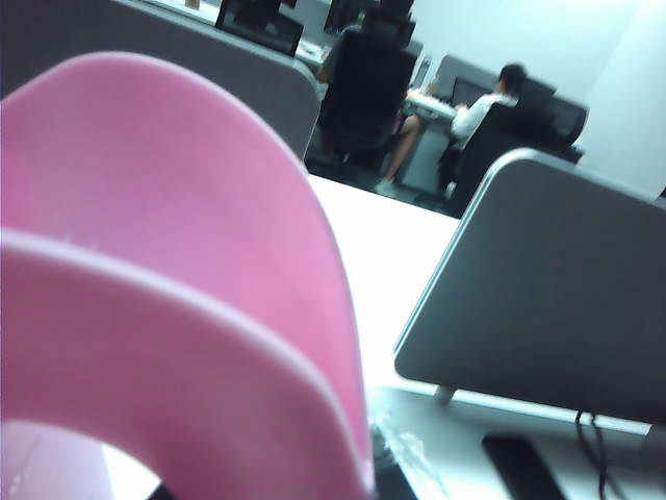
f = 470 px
Of the surface at column 511, row 236 and the surface at column 472, row 51, which has the smaller depth?
a) the surface at column 472, row 51
b) the surface at column 511, row 236
b)
The surface at column 511, row 236 and the surface at column 586, row 457: distance?
a) 653 millimeters
b) 368 millimeters
b)
Compute the depth of the surface at column 373, row 385 in camera coordinates.
a) 303 millimeters
b) 639 millimeters
b)
What distance separates the surface at column 424, row 415 from the camera?
a) 405 millimeters
b) 966 millimeters
c) 262 millimeters
d) 626 millimeters
d)
Say the depth of the surface at column 586, row 457.
a) 669 millimeters
b) 245 millimeters
c) 405 millimeters
a)
Depth reading at the surface at column 540, row 180?
a) 505 millimeters
b) 284 millimeters
c) 90 millimeters
d) 160 millimeters
a)
